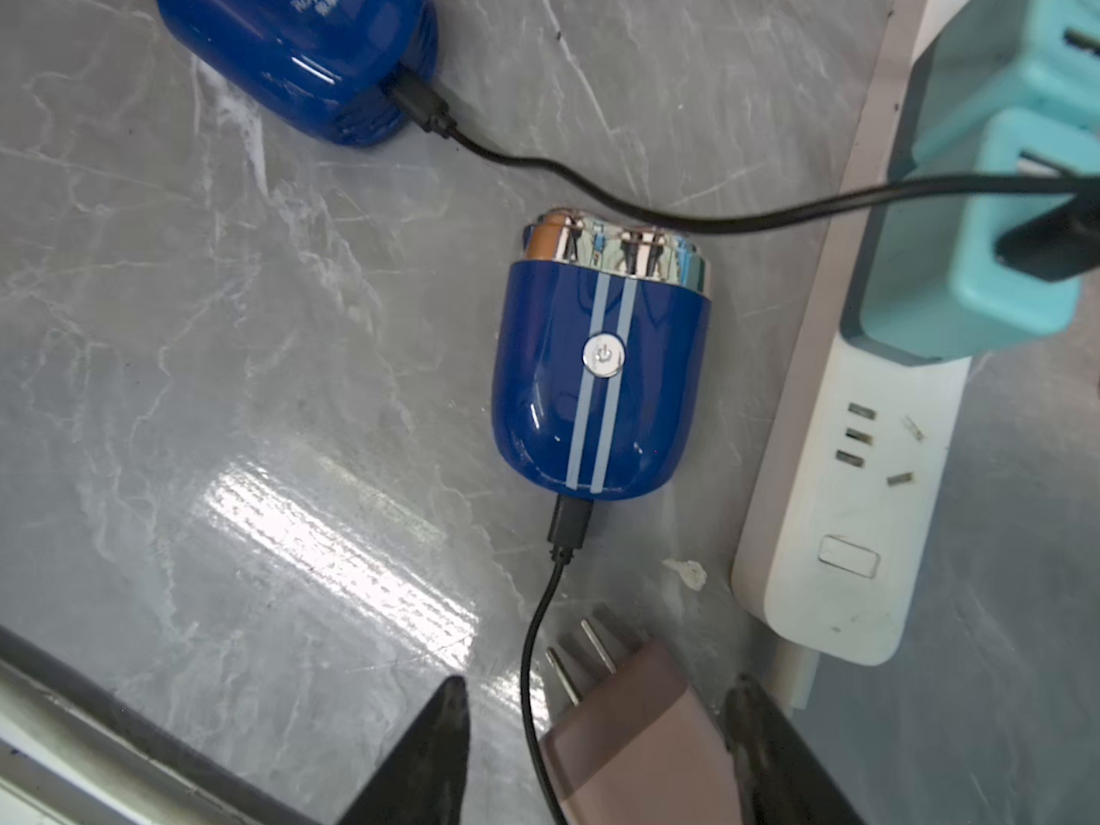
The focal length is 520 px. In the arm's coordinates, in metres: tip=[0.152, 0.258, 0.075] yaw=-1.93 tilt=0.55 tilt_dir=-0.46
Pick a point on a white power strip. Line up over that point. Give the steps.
White power strip: at (862, 428)
Going straight down, the gripper lands at: (590, 602)
Error right in the image ≈ 0.074 m
Error up in the image ≈ 0.049 m
Image right, in the arm's axes = (cos(yaw), sin(yaw)) = (cos(-1.93), sin(-1.93)) = (-0.352, -0.936)
Image up, in the arm's axes = (-sin(yaw), cos(yaw)) = (0.936, -0.352)
Move = error right × image right + error up × image up = 0.074 × (-0.352, -0.936) + 0.049 × (0.936, -0.352) = (0.020, -0.087) m
New position = tip + move = (0.152, 0.258) + (0.020, -0.087) = (0.172, 0.171) m
Length of the move = √(0.020² + (-0.087)²) = 0.089 m
Lined up to begin with (within 0.02 m)? 0.089 ≥ 0.02, so no
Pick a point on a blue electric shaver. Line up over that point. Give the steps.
Blue electric shaver: at (604, 299)
Going straight down, the gripper lands at: (590, 602)
Error right in the image ≈ 0.001 m
Error up in the image ≈ 0.079 m
Image right, in the arm's axes = (cos(yaw), sin(yaw)) = (cos(-1.93), sin(-1.93)) = (-0.352, -0.936)
Image up, in the arm's axes = (-sin(yaw), cos(yaw)) = (0.936, -0.352)
Move = error right × image right + error up × image up = 0.001 × (-0.352, -0.936) + 0.079 × (0.936, -0.352) = (0.074, -0.029) m
New position = tip + move = (0.152, 0.258) + (0.074, -0.029) = (0.226, 0.229) m
Length of the move = √(0.074² + (-0.029)²) = 0.079 m
Lined up to begin with (within 0.02 m)? 0.079 ≥ 0.02, so no
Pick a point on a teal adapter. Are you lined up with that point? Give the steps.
Teal adapter: at (1044, 46)
Going straight down, the gripper lands at: (590, 602)
Error right in the image ≈ 0.085 m
Error up in the image ≈ 0.117 m
Image right, in the arm's axes = (cos(yaw), sin(yaw)) = (cos(-1.93), sin(-1.93)) = (-0.352, -0.936)
Image up, in the arm's axes = (-sin(yaw), cos(yaw)) = (0.936, -0.352)
Move = error right × image right + error up × image up = 0.085 × (-0.352, -0.936) + 0.117 × (0.936, -0.352) = (0.080, -0.121) m
New position = tip + move = (0.152, 0.258) + (0.080, -0.121) = (0.232, 0.137) m
Length of the move = √(0.080² + (-0.121)²) = 0.145 m
Lined up (within 0.02 m)? 0.145 ≥ 0.02, so no
